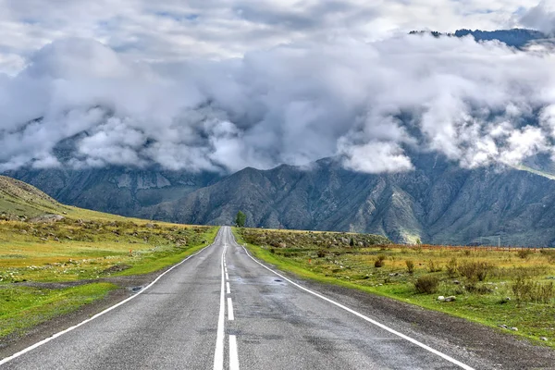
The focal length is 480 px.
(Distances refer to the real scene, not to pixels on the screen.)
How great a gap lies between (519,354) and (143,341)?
967 centimetres

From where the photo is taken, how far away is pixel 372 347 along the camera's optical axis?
12.4 metres

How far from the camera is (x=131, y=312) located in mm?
17750

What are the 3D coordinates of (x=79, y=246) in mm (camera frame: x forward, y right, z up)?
(74062, -30746, -9532)

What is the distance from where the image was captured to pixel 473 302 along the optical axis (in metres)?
22.5

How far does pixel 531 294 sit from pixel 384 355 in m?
14.5

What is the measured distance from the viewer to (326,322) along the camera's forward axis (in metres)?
16.0

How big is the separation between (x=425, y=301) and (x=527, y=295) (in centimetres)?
469

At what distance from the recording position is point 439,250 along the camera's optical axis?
7331cm

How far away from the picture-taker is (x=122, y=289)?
25859 mm

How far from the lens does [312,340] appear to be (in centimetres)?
1302

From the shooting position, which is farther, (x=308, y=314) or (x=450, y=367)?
(x=308, y=314)

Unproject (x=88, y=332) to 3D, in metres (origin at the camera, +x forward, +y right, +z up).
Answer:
(13.90, -5.50, -4.29)

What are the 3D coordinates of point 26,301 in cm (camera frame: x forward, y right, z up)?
(2255, -1185, -548)

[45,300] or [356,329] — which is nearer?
[356,329]

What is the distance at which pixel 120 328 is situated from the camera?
568 inches

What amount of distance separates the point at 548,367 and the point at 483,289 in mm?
15117

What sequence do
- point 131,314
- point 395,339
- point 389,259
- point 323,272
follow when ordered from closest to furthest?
point 395,339
point 131,314
point 323,272
point 389,259

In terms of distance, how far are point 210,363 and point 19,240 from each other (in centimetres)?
7081

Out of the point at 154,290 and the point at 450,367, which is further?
the point at 154,290

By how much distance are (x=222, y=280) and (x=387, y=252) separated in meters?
47.9

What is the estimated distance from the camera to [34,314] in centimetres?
1780

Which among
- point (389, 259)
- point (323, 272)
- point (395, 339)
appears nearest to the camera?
point (395, 339)
